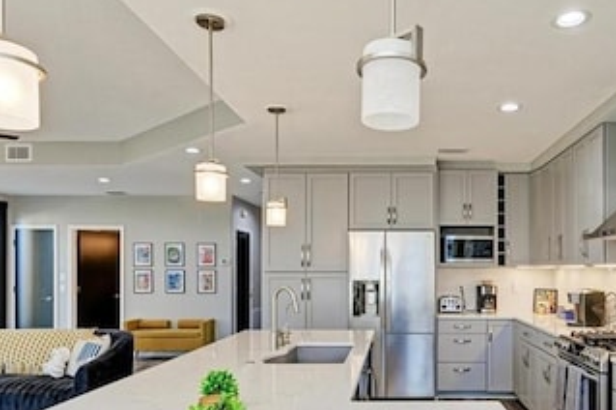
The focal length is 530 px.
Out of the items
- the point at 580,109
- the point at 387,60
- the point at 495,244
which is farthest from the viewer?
the point at 495,244

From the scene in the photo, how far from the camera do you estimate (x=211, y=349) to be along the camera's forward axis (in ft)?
11.0

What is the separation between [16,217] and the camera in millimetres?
9191

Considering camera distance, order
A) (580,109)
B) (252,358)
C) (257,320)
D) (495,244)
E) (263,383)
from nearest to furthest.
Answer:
1. (263,383)
2. (252,358)
3. (580,109)
4. (495,244)
5. (257,320)

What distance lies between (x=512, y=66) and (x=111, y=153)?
444cm

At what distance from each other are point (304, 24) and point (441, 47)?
0.68m

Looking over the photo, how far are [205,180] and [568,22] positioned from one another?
1.87 meters

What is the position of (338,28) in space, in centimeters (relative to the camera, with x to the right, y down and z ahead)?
(16, -78, 248)

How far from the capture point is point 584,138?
3856mm

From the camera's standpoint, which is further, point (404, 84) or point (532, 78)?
point (532, 78)

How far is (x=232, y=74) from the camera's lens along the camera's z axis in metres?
3.15

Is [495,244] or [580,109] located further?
[495,244]

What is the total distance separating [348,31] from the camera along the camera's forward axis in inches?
99.0

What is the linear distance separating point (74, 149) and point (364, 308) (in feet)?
11.3

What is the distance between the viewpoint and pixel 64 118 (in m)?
5.19

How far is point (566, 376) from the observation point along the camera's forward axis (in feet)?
10.2

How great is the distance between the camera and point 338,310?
526 cm

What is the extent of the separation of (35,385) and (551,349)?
13.3 ft

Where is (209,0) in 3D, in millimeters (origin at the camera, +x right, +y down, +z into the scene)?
(-366, -800, 2327)

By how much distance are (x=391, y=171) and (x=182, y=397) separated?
3687mm

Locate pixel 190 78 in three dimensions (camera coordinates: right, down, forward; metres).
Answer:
(-0.78, -0.86, 4.05)

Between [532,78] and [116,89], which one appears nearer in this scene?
[532,78]

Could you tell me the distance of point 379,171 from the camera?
5343mm
